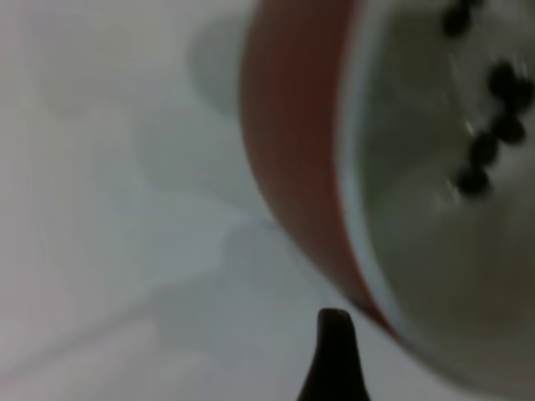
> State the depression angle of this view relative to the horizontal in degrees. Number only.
73
